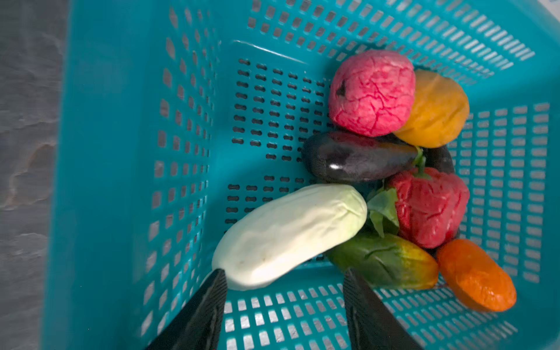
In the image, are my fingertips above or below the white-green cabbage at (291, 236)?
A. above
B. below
B
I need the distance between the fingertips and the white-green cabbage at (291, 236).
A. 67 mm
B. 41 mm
B
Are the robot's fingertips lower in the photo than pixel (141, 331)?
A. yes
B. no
B
